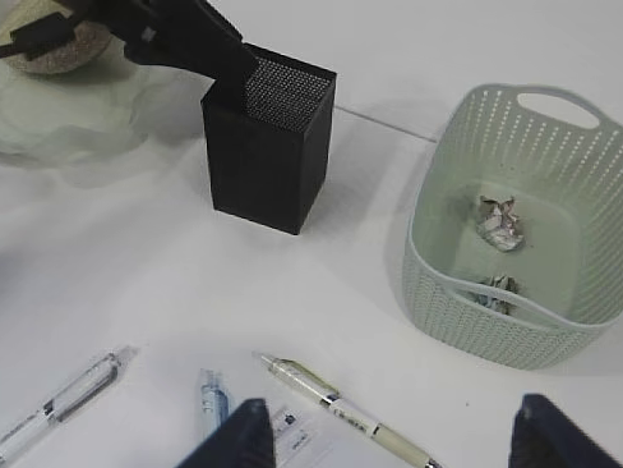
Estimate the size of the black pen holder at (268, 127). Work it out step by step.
True span ≈ 12.5 cm
Edge pixels: (239, 215), (289, 58)
Span in pixels = sqrt((289 - 239)^2 + (215 - 58)^2) = 165 px
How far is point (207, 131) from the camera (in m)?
0.43
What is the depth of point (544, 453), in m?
0.10
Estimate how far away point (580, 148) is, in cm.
51.8
